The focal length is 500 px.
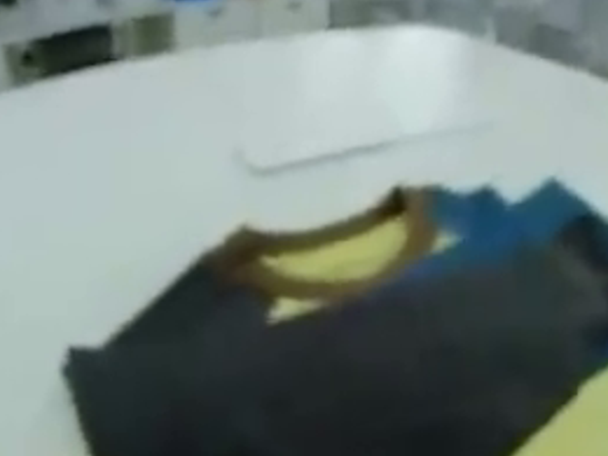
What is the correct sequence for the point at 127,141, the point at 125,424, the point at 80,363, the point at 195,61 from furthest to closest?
the point at 195,61
the point at 127,141
the point at 80,363
the point at 125,424

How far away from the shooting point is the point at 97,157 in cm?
46.1

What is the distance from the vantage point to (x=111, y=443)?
18.1 centimetres

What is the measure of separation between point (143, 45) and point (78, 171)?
2495 mm

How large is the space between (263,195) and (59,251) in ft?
0.520

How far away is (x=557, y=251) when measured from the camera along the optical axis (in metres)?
0.283

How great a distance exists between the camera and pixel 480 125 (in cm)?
52.0

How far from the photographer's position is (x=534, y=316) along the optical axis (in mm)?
237

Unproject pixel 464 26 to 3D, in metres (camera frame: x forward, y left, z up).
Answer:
(2.382, -0.810, 1.081)

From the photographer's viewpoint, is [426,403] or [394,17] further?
[394,17]

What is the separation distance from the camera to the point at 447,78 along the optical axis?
70.5 centimetres

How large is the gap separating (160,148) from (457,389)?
0.371 meters

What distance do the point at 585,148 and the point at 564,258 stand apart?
26.6 centimetres

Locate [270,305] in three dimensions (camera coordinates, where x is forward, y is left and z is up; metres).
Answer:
(0.262, 0.018, -0.041)

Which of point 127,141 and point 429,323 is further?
point 127,141

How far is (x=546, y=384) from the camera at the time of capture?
0.201 m

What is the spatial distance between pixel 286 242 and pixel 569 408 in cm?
18.7

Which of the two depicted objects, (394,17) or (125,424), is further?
(394,17)

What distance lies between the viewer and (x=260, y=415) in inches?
7.66

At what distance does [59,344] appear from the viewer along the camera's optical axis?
0.796 feet

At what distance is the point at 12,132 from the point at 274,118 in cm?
35.3

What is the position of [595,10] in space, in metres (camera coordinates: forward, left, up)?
(3.995, -2.792, 2.258)

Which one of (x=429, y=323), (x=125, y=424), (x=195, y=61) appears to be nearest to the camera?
(x=125, y=424)
